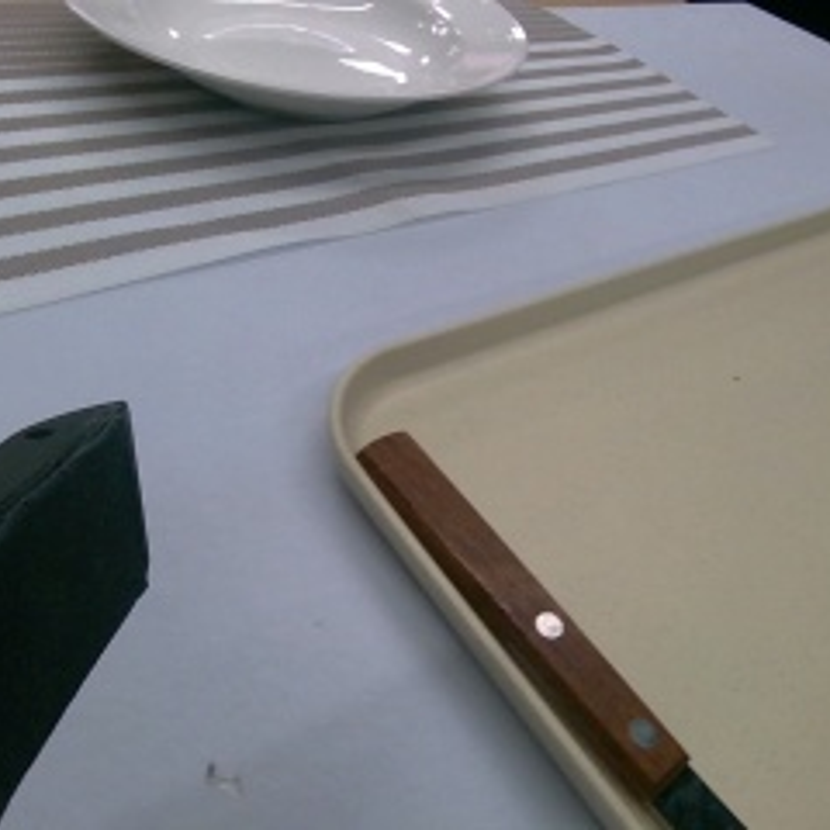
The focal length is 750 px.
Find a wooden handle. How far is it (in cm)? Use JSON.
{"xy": [582, 686], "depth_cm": 15.1}
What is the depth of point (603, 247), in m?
0.308
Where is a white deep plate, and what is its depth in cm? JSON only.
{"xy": [323, 60], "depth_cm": 36.8}
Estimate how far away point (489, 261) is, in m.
0.283
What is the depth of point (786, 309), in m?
0.295
